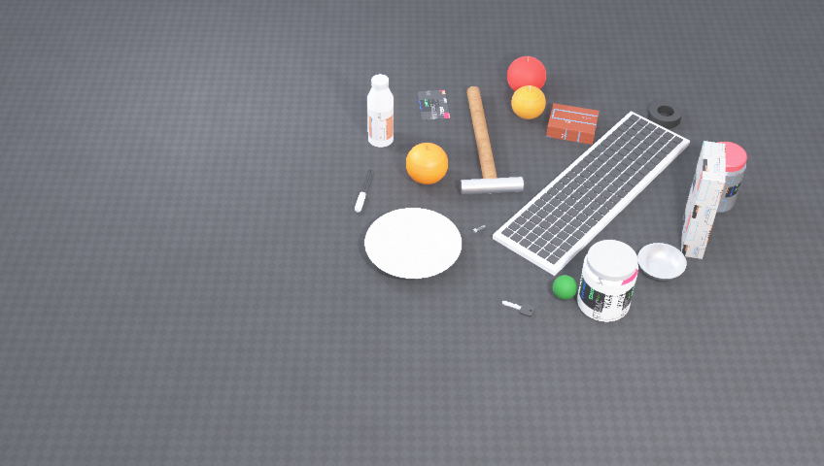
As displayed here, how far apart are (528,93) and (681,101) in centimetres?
31.9

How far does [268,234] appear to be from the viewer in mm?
1896

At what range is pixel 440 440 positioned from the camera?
1613 millimetres

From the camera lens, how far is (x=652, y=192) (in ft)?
6.490

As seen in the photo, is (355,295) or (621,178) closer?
(355,295)

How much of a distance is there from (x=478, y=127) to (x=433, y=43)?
30.4 cm

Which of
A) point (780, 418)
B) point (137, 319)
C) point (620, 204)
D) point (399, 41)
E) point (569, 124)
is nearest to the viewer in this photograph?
point (780, 418)

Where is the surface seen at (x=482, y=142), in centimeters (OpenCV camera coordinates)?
(13.0, -16.7, 203.0)

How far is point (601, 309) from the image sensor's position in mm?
1743

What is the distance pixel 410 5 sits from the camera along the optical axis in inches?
93.34

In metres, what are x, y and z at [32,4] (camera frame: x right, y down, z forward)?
(-0.812, -0.490, 2.358)

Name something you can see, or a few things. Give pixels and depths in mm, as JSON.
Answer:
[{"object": "bowl", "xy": [662, 261], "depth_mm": 1857}]

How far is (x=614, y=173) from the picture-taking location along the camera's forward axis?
198.7cm

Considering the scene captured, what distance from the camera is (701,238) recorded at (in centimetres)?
183.3

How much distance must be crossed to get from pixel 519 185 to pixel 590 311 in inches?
11.90

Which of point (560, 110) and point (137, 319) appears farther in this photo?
point (560, 110)

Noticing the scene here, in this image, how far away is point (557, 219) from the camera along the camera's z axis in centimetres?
190.9

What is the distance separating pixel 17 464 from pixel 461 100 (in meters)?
1.055
